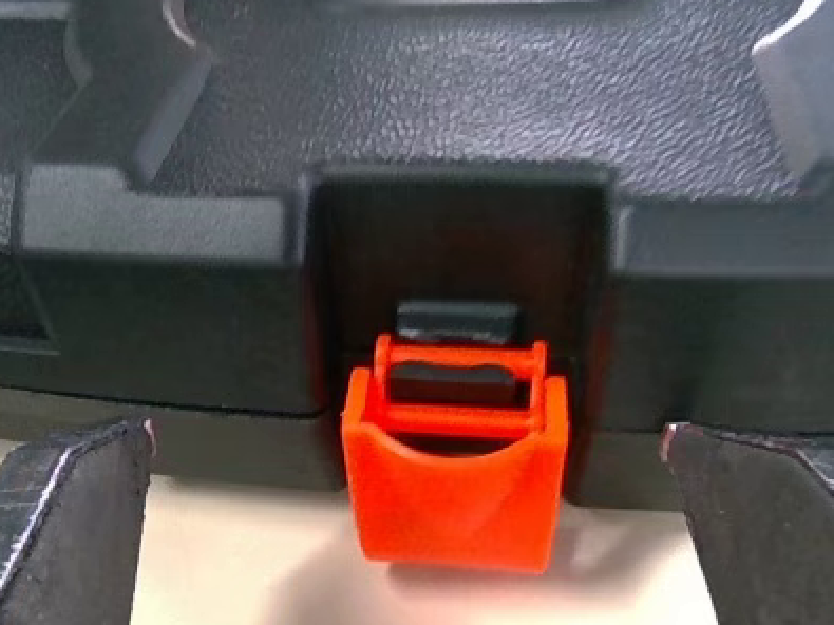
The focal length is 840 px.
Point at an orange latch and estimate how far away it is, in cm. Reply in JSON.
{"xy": [480, 509], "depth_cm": 11.5}
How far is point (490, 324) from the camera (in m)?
0.113
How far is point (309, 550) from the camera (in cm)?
13.9
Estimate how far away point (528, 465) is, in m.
0.108
